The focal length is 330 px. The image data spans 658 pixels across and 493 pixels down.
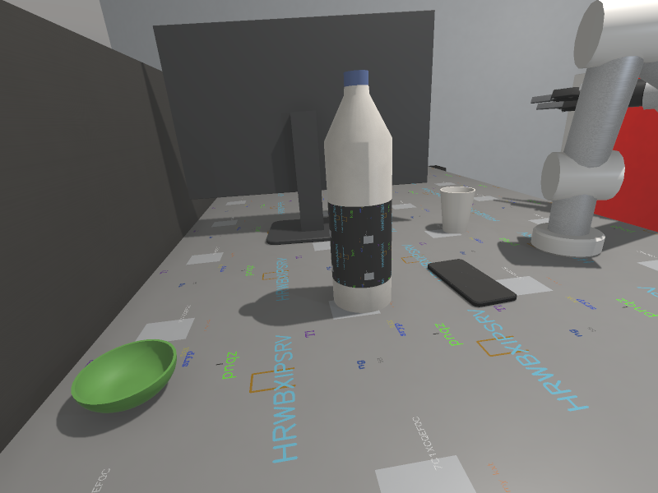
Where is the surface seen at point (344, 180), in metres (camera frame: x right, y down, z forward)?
(0.019, -0.082, 0.407)

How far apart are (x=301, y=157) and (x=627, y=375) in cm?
63.7

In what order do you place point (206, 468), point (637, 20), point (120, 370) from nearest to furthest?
point (206, 468)
point (120, 370)
point (637, 20)

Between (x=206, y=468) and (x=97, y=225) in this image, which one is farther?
(x=97, y=225)

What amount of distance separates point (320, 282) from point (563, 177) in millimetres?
452

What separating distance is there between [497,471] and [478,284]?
11.70 inches

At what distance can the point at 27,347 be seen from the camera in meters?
0.334

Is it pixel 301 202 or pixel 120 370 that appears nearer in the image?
pixel 120 370

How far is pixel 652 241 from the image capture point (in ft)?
2.100

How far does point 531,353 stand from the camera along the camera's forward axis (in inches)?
14.57

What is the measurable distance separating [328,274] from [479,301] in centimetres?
24.9

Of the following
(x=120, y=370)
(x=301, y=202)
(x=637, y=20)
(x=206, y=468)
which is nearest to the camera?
(x=206, y=468)

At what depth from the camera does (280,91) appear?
2.341 feet

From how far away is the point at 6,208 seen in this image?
327 millimetres

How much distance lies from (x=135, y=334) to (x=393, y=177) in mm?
612

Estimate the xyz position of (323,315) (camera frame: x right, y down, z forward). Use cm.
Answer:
(-0.8, 9.9, 46.8)

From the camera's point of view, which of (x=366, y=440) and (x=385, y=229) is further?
(x=385, y=229)

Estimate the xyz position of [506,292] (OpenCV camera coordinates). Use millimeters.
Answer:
(258, 68, 480)

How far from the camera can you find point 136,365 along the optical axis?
0.379 m

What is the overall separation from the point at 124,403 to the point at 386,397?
247mm

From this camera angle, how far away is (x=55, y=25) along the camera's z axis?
0.431 m

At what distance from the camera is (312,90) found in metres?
0.716

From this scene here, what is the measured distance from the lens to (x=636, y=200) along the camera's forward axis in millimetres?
1790
